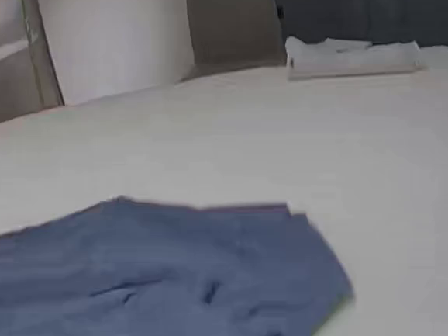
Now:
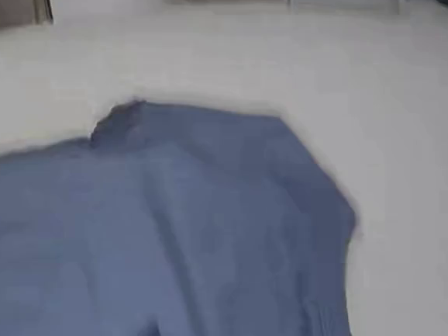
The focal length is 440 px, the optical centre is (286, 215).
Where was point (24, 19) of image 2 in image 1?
[27, 105]
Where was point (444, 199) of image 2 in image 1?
out of view
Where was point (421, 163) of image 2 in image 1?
out of view
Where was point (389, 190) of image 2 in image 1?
out of view
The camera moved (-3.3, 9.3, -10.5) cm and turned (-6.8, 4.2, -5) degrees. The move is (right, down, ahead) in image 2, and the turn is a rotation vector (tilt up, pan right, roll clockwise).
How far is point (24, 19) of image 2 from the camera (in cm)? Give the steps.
Match in image 1: (27, 105)
Lens distortion: too large to triangulate
Estimated depth ≈ 222.7 cm
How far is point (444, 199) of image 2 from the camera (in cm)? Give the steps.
Match in image 1: out of view, so can't triangulate
Estimated depth ≈ 36.3 cm
